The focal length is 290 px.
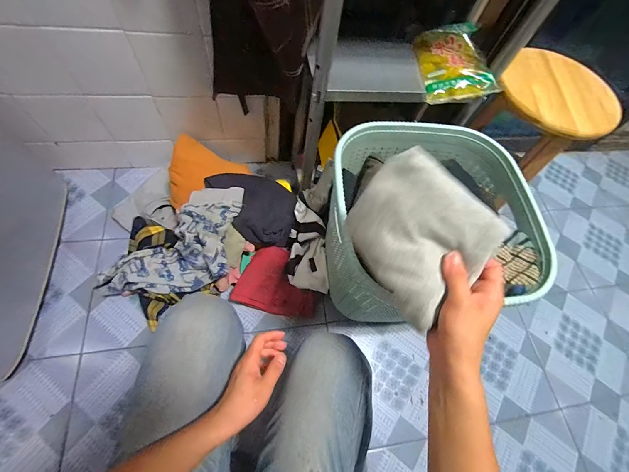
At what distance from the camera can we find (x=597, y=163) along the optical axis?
1.161 meters

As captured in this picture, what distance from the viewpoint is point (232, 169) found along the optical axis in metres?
0.870

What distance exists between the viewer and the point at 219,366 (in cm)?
40.7

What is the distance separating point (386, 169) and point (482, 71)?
0.417 m

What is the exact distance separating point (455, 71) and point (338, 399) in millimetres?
650

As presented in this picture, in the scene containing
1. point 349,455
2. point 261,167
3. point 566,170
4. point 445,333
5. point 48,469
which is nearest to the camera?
point 445,333

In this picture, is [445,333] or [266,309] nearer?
[445,333]

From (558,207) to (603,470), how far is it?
0.790 meters

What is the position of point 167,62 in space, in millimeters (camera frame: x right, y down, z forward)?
(-332, -392, 648)

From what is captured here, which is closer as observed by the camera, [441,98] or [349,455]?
[349,455]

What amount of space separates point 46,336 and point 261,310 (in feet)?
1.641

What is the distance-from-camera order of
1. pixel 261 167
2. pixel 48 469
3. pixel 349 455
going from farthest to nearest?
pixel 261 167
pixel 48 469
pixel 349 455

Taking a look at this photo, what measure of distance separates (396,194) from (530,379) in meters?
0.794

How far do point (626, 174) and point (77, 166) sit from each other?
1.971 metres

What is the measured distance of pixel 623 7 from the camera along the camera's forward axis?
0.960 meters

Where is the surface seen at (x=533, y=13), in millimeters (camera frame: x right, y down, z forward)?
(369, -375, 483)

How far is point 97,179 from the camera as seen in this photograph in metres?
0.869

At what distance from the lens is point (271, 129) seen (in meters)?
0.857

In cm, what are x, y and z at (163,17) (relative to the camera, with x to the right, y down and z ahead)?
(-30.6, -44.3, 58.0)

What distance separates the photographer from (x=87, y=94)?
0.697m

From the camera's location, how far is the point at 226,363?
1.362 feet

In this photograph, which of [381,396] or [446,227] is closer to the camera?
[446,227]

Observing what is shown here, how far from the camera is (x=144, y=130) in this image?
2.676ft
